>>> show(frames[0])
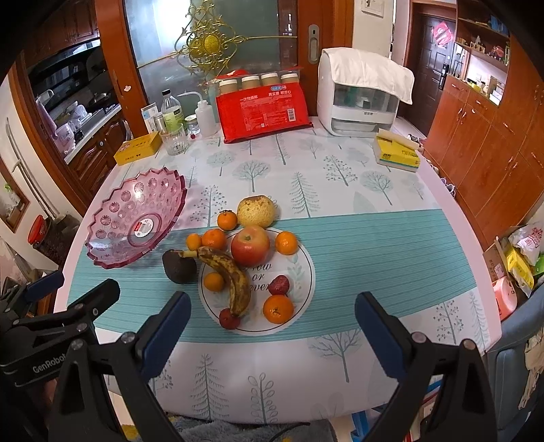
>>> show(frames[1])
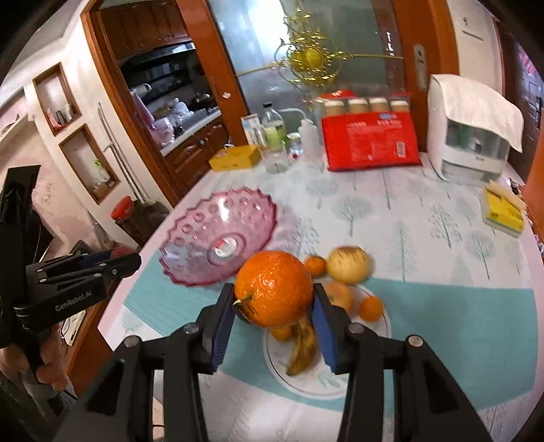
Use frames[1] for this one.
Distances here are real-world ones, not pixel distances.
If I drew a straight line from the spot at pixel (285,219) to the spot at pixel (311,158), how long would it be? They're about 29 centimeters apart.
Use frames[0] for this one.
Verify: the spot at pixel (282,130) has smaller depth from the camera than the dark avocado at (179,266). no
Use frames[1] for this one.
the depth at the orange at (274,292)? Somewhere near 9 centimeters.
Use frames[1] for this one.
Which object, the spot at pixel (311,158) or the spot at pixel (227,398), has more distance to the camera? I'd go with the spot at pixel (311,158).
